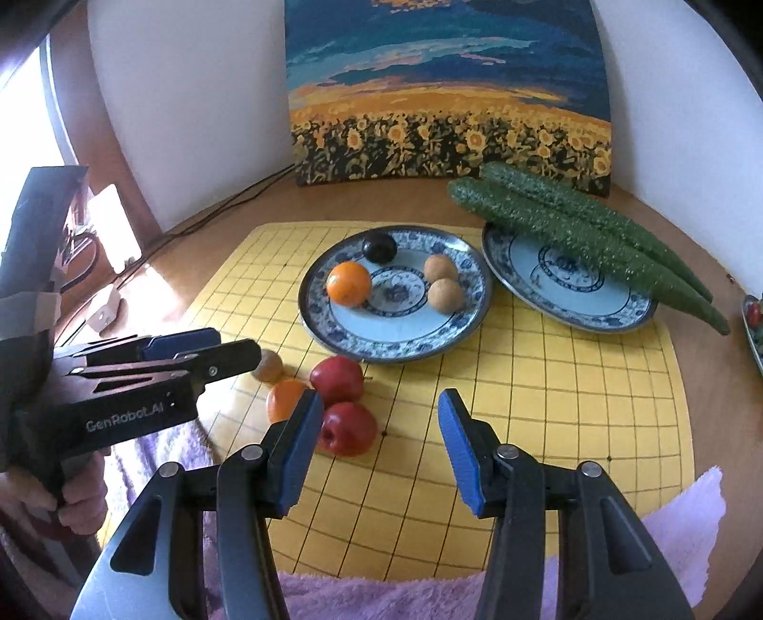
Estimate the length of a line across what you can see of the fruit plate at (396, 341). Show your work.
Actual span ≈ 14.7 cm
Edges: (298, 303), (491, 284)
Span in pixels = √((491 − 298)² + (303 − 284)²) = 194 px
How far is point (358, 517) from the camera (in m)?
0.131
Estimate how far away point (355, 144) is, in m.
0.373
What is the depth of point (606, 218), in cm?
19.2
